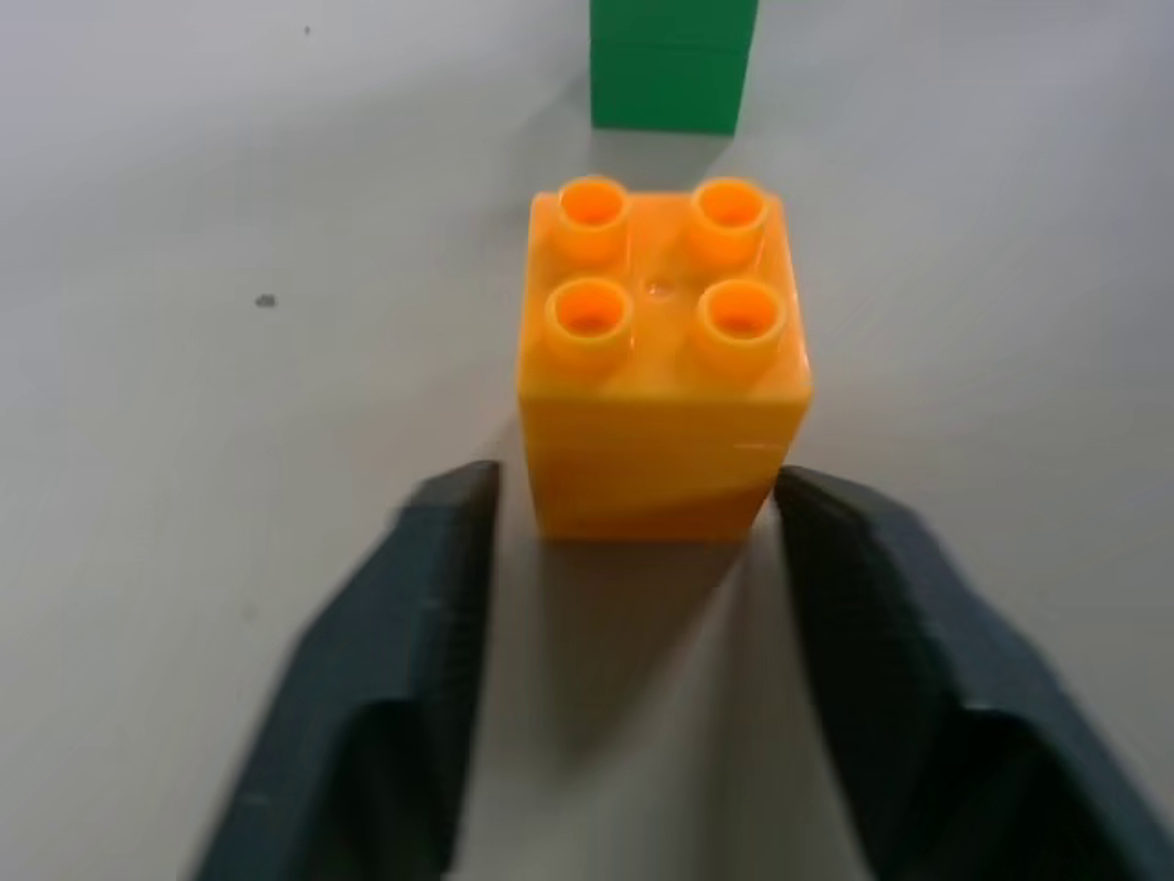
[request] What length does the green cube located at 646,87 have?
[reply] 3.1 centimeters
[request] I'd like the real length of the orange-yellow cube located at 666,375, please.
A) 4.7 centimeters
B) 8.4 centimeters
C) 14.9 centimeters
[reply] A)
[request] Estimate the camera's range to the green cube located at 646,87.
A) 14.8 centimeters
B) 8.5 centimeters
[reply] A)
